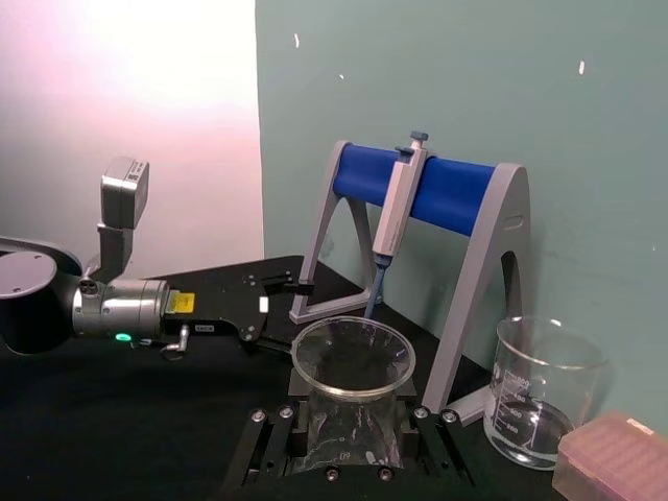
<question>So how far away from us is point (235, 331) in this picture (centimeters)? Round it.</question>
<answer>It's about 39 centimeters away.</answer>
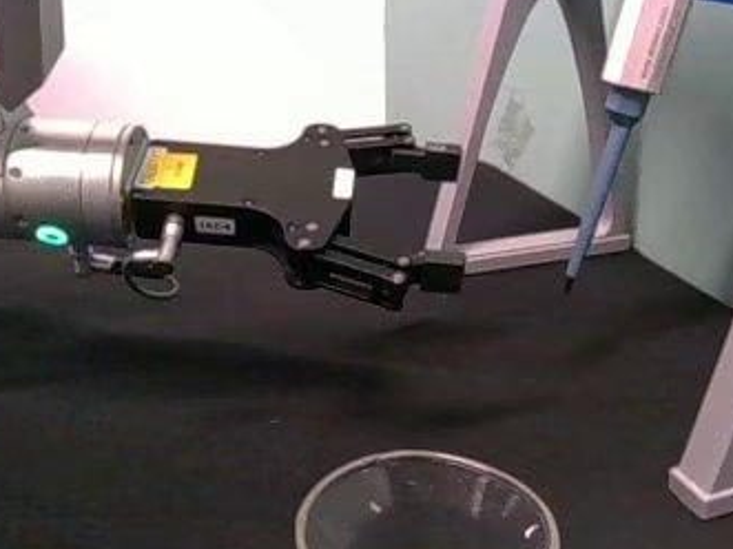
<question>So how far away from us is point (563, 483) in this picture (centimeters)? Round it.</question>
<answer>It's about 40 centimeters away.</answer>
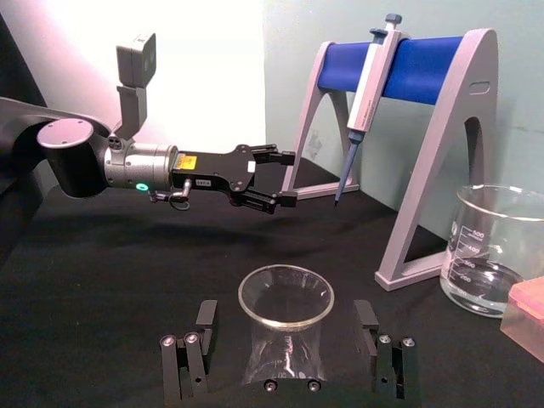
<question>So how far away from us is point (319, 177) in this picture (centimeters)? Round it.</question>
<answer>It's about 76 centimeters away.</answer>
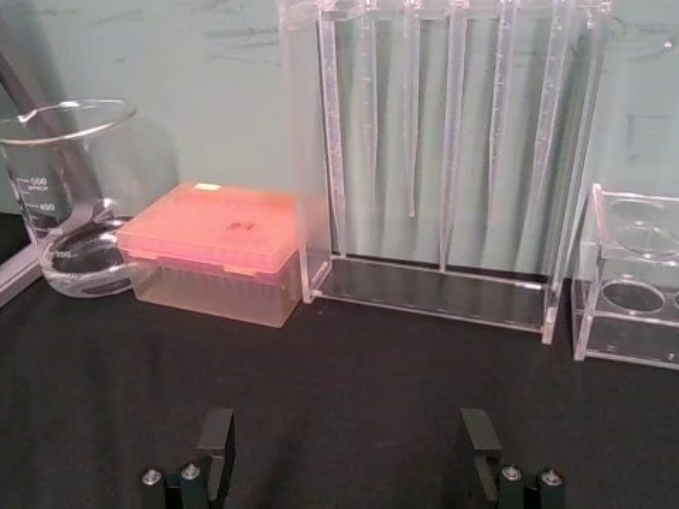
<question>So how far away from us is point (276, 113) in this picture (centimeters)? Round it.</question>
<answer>It's about 38 centimeters away.</answer>
